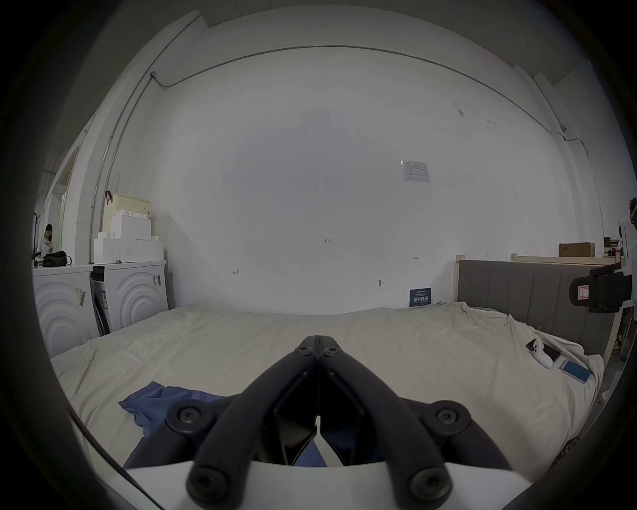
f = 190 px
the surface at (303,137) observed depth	1.20 metres
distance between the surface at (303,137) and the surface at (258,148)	0.35 metres
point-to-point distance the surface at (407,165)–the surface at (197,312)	1.76 metres
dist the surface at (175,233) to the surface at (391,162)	1.76 metres
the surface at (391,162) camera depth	1.18 metres
